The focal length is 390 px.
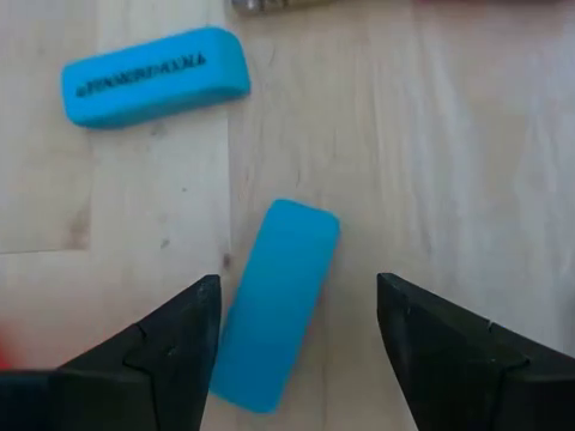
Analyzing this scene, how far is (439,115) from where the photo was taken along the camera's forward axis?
12.6 cm

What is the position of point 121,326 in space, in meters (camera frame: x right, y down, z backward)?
(-0.053, 0.035, -0.120)

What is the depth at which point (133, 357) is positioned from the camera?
0.060 meters

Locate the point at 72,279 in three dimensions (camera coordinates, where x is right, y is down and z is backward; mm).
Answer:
(-71, 21, -122)

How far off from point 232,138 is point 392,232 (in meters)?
0.059

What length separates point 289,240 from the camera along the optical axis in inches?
4.42

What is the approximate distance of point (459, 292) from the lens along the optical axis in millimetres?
119

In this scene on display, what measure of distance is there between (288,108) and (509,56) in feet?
0.236

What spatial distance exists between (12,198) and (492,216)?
0.157 m

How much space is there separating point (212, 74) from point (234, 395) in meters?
0.095

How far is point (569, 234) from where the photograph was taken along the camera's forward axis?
12.0cm

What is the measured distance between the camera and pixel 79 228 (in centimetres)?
12.4

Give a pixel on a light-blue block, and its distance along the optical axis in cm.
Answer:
(274, 301), 10.9 cm

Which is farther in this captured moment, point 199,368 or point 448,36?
point 448,36

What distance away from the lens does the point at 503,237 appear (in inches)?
4.75

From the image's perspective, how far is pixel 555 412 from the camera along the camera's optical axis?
51mm

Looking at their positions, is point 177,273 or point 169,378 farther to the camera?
point 177,273

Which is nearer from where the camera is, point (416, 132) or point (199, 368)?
point (199, 368)
